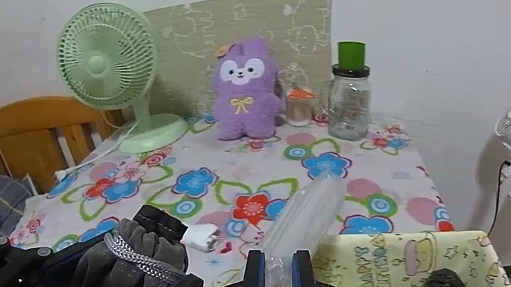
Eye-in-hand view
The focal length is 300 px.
**To approach the green desk fan from the side away from the purple plush toy, do I come in from the right or left, in the camera view?
A: left B: right**
A

**Suppose the green desk fan was accidentally set down in the green lid's spot. To return it, should it go left or right in this view?
A: left B: right**
A

**Suppose the purple plush toy and the green lid swapped positions. From the camera's view, which side of the purple plush toy would the green lid sit on, left or right?
A: left B: right**
A

